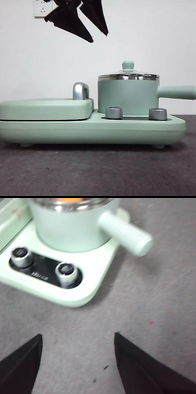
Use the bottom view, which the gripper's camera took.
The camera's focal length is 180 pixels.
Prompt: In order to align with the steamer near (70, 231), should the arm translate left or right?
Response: left

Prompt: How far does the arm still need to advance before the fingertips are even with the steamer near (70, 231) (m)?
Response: approx. 0.199 m

